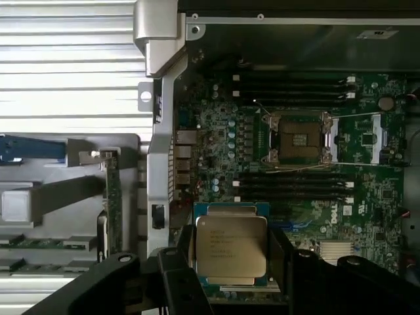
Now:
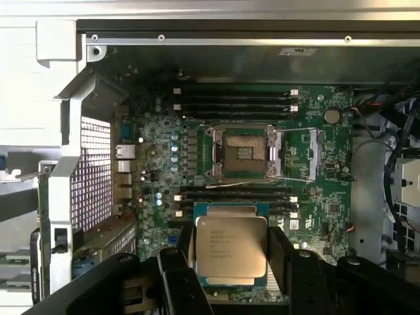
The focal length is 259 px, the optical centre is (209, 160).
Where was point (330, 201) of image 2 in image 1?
[383, 187]
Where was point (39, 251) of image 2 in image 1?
[106, 235]
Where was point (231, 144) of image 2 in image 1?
[287, 130]
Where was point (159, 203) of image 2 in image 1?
[216, 189]
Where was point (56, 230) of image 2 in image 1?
[153, 206]
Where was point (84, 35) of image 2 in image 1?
[184, 14]
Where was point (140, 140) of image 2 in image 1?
[198, 126]
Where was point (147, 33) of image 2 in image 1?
[246, 12]
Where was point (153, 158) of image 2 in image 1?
[209, 145]
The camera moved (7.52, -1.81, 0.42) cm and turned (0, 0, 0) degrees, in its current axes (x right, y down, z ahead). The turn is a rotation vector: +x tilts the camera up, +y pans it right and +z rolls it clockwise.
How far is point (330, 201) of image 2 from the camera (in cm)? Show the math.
In image 1: (383, 187)
Lens distortion: small
With the camera's turn undone = (383, 187) rotated by (0, 0, 0) degrees = (383, 187)
Shift in x = 383 − 330 = 53 px
Pixels from centre = 383 − 209 = 174 px
Depth = (focal length × move right − pixels from centre × move ahead) ÷ shift = (259 × 7.52 − 174 × 0.42) ÷ 53 = (1947.68 − 73.08) ÷ 53 = 1874.6 ÷ 53 = 35.4 cm
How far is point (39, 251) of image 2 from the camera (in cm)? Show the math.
In image 1: (106, 235)
Lens distortion: small
With the camera's turn undone = (106, 235) rotated by (0, 0, 0) degrees = (106, 235)
Shift in x = 106 − 39 = 67 px
Pixels from centre = 106 − 209 = -103 px
Depth = (focal length × move right − pixels from centre × move ahead) ÷ shift = (259 × 7.52 − (-103) × 0.42) ÷ 67 = (1947.68 − (-43.26)) ÷ 67 = 1990.94 ÷ 67 = 29.7 cm
